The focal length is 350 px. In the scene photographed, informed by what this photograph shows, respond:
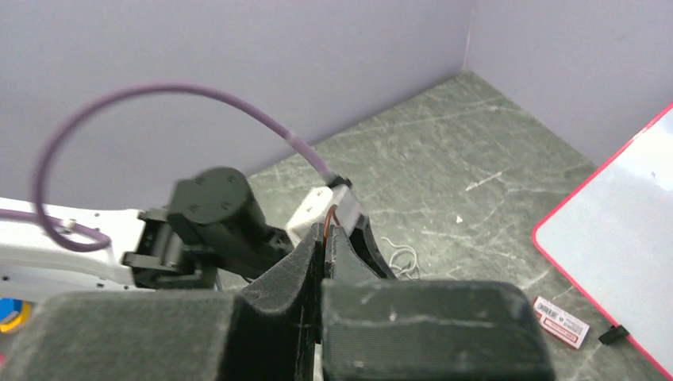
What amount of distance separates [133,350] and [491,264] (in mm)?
595

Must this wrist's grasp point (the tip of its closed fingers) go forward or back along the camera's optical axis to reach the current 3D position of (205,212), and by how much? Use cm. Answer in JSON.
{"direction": "forward", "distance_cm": 11.9}

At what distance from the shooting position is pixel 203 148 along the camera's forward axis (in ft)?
2.246

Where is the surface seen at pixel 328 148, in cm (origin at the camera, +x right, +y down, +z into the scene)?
(-3.1, -9.1, 77.0)

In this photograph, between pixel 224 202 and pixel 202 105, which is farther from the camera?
pixel 202 105

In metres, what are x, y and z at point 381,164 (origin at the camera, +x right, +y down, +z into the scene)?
(0.080, -0.050, 0.715)

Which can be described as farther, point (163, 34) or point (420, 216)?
point (420, 216)

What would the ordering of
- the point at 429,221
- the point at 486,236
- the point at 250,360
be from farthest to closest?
1. the point at 429,221
2. the point at 486,236
3. the point at 250,360

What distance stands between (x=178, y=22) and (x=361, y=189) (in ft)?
1.371

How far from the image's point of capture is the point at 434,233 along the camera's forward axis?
0.604 metres

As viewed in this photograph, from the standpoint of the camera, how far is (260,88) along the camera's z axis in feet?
2.129

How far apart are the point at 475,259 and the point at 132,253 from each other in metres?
0.485

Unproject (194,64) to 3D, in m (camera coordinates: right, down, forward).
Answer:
(-0.244, -0.205, 0.565)

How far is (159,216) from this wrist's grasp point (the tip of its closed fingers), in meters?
0.255

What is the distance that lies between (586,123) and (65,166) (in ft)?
2.992

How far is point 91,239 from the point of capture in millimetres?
309

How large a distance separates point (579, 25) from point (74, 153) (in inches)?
33.66

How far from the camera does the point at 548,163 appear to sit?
2.101ft

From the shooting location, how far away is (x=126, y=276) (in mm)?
316

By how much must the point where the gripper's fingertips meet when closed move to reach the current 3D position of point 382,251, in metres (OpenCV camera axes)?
(0.076, 0.090, 0.454)

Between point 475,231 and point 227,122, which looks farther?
point 227,122

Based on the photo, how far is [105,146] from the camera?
0.594 m

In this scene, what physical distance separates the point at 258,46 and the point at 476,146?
18.04 inches

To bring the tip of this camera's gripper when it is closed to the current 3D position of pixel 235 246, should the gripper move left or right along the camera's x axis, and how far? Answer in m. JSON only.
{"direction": "left", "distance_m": 0.085}

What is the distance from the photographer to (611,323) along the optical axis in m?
0.474

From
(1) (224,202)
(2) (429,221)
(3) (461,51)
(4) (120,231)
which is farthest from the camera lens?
(3) (461,51)

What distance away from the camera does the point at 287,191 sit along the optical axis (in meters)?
0.721
